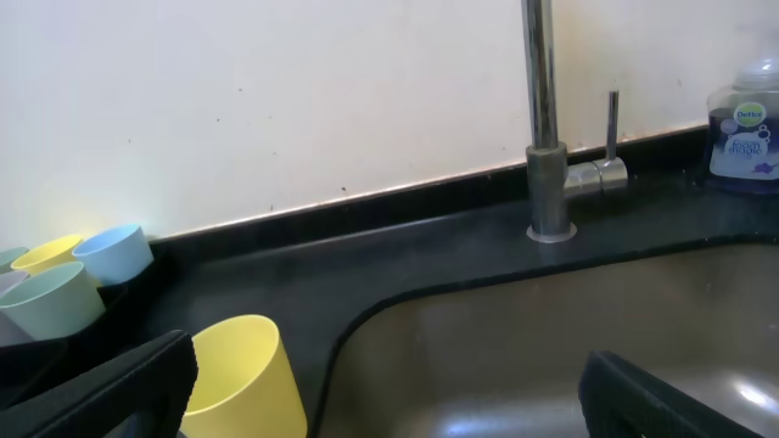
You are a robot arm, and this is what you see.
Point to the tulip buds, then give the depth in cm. No tulip buds in this image.
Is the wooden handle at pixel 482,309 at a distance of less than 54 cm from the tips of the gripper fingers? Not in frame.
Exercise: find the lateral displacement from the fingertips to the faucet at pixel 543,122. Measure in cm. No need to be exact. Right: 14 cm.
